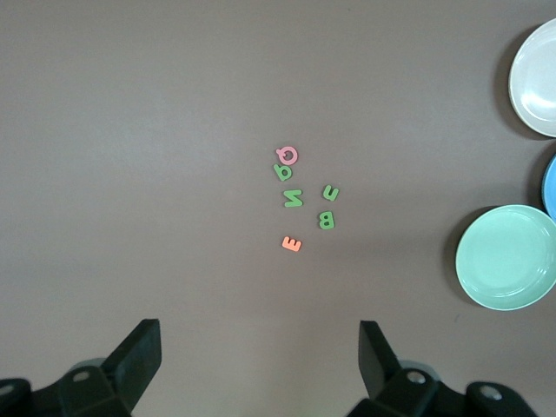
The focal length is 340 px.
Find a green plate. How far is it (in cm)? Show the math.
Pixel: (506, 249)
Endpoints: (506, 206), (506, 309)
Size in pixels = 309 - 206 = 103 px
Actual size ≈ 19.5 cm
Depth = focal length * actual size / size in pixels = 340 * 19.5 / 103 = 64.4 cm
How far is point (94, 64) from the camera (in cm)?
58.6
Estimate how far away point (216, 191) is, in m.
0.618
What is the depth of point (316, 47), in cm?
58.4
